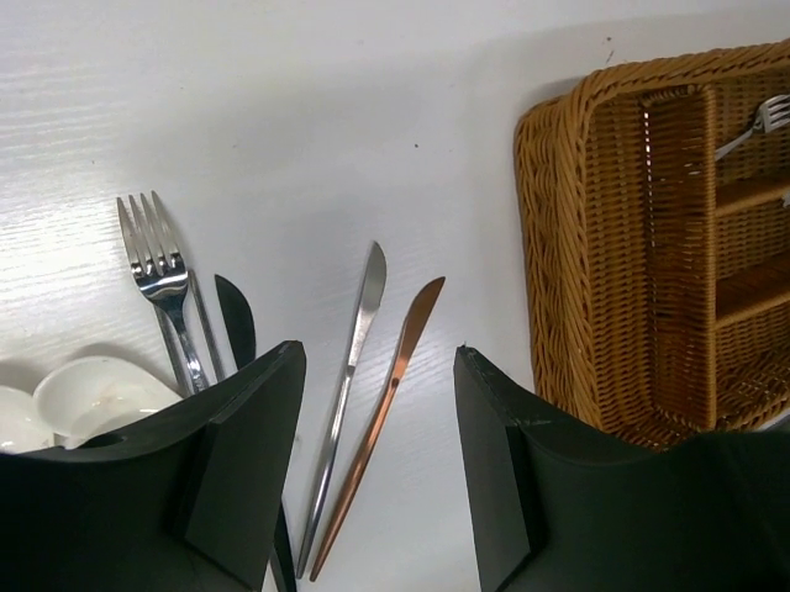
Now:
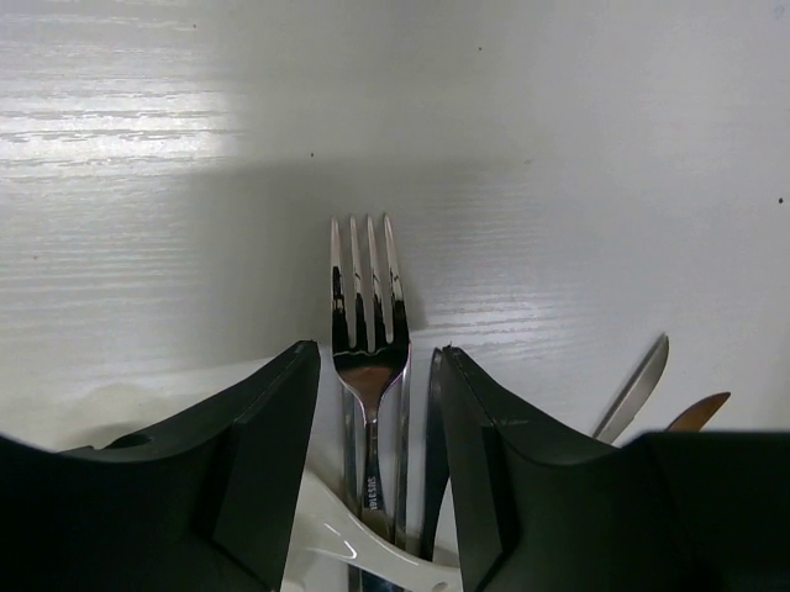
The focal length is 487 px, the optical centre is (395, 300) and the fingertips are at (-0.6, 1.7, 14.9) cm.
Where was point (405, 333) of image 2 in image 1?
[183, 262]
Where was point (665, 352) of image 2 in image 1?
[382, 257]
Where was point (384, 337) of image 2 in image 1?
[169, 266]
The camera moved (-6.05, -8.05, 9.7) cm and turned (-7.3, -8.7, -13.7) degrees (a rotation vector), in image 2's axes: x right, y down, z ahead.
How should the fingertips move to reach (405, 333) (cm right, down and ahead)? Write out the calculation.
Same point in image 1: (183, 262)
Lens distortion: small
With the camera's turn undone = (183, 262) rotated by (7.3, 8.7, 13.7) degrees = (283, 163)
Shift in y = 163 - 333 = -170 px
Pixels from centre = 163 - 300 = -137 px
Depth = (focal length * move down - pixels from centre * move ahead) / shift = (487 * (-8.05) - (-137) * 9.7) / (-170) = (-3920.35 - (-1328.9)) / (-170) = -2591.45 / (-170) = 15.2 cm
Right of the camera = (x - centre x) * depth / focal length = (405 - 395) * 15.2 / 487 = 0.3 cm
Down from the camera = (y - centre y) * depth / focal length = (333 - 300) * 15.2 / 487 = 1.0 cm
Offset = (right, down, depth) - fingertips = (0.3, 1.0, 15.2) - (-0.6, 1.7, 14.9) = (0.9, -0.7, 0.3) cm
Between the fingers? maybe
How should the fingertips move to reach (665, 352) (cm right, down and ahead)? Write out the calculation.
Same point in image 1: (382, 257)
Lens distortion: small
With the camera's turn undone = (382, 257) rotated by (7.3, 8.7, 13.7) degrees = (475, 200)
Shift in x = 475 - 665 = -190 px
Pixels from centre = 475 - 395 = 80 px
Depth = (focal length * move right - pixels from centre * move ahead) / shift = (487 * (-6.05) - 80 * 9.7) / (-190) = (-2946.35 - 776) / (-190) = -3722.35 / (-190) = 19.6 cm
Right of the camera = (x - centre x) * depth / focal length = (665 - 395) * 19.6 / 487 = 10.9 cm
Down from the camera = (y - centre y) * depth / focal length = (352 - 300) * 19.6 / 487 = 2.1 cm
Offset = (right, down, depth) - fingertips = (10.9, 2.1, 19.6) - (-0.6, 1.7, 14.9) = (11.5, 0.4, 4.7) cm
Between the fingers? no
